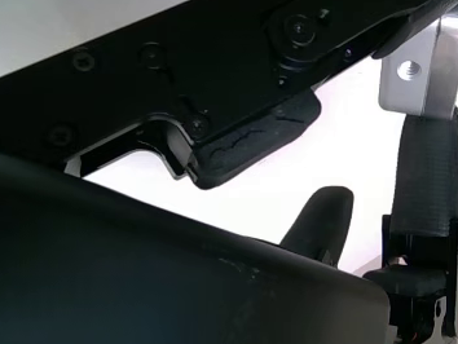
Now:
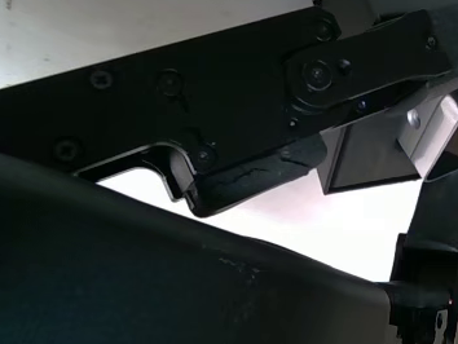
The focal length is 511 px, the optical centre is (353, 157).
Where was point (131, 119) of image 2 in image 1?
on the gripper
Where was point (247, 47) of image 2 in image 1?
on the gripper
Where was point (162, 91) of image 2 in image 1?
on the gripper
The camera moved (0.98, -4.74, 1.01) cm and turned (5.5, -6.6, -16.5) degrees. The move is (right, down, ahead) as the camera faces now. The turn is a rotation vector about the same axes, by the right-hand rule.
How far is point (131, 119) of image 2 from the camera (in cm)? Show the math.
In image 1: it moves with the camera, so can't triangulate
Estimated depth ≈ 7.6 cm
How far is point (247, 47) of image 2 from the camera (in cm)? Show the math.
In image 1: it moves with the camera, so can't triangulate
Estimated depth ≈ 8.5 cm
